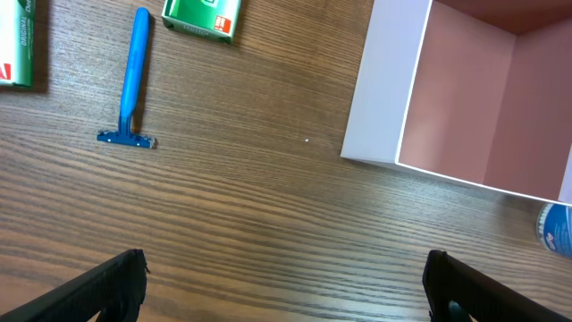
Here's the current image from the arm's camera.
If horizontal pixel positions are counted from the image's left edge, is the blue razor located at (121, 137)'s value larger or smaller than the gripper's? Answer in JSON. -> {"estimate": "smaller"}
Coming at the blue razor located at (121, 137) from the side nearest the gripper: is that from the left or right in the image? Answer in JSON. -> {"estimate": "right"}
